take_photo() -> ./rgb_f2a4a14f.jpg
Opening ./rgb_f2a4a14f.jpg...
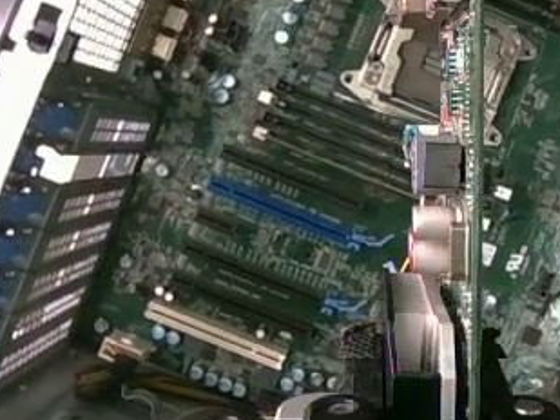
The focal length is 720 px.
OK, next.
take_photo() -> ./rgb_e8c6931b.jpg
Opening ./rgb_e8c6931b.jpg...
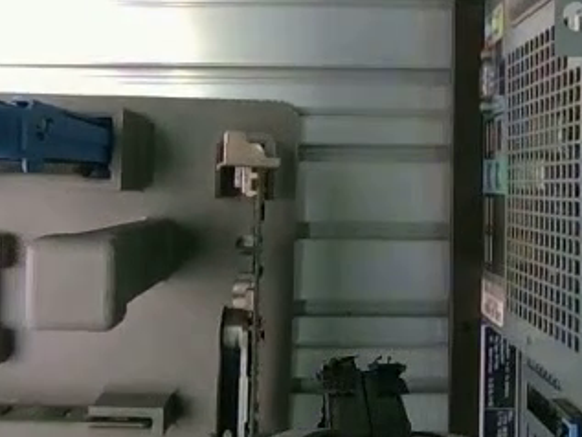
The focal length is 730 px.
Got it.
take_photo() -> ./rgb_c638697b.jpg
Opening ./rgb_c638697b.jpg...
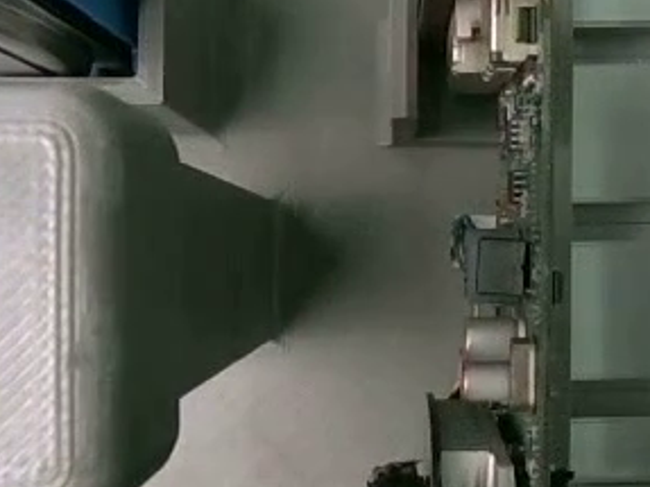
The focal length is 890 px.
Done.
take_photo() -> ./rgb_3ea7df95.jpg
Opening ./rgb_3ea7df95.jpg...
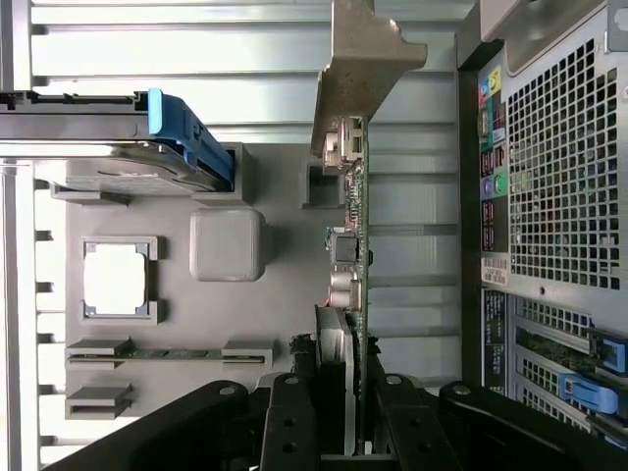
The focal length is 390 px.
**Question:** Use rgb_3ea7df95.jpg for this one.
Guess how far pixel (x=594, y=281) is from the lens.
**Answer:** 17.3 centimeters.

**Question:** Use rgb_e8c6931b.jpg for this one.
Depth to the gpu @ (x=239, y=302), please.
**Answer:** 30.4 centimeters.

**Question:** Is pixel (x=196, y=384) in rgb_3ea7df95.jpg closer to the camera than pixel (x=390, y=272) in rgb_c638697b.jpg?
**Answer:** Nope.

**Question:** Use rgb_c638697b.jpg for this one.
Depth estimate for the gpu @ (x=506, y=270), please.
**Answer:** 13.5 centimeters.

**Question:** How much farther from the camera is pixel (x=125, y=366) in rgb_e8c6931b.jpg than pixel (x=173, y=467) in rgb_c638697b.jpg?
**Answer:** 17.3 centimeters.

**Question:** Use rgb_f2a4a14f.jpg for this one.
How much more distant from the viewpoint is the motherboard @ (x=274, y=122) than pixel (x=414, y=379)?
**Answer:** 30.3 centimeters.

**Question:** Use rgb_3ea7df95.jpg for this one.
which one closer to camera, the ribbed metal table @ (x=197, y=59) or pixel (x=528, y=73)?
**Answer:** Pixel (x=528, y=73).

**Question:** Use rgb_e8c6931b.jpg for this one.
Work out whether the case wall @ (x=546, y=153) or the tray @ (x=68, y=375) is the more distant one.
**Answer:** The tray.

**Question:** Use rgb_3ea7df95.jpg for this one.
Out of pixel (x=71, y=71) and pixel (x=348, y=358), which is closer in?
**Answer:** Pixel (x=348, y=358).

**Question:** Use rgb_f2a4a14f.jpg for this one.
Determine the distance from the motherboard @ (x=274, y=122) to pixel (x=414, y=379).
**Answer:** 31.5 centimeters.

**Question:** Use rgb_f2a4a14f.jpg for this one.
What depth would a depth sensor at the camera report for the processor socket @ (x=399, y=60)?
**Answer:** 41.2 centimeters.

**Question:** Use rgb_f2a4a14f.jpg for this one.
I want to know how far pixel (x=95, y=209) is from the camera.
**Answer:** 39.7 centimeters.

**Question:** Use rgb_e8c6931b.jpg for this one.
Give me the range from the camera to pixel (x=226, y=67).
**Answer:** 36.9 centimeters.

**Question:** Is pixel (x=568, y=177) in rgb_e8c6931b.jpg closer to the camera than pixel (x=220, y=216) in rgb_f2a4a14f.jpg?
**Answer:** Yep.

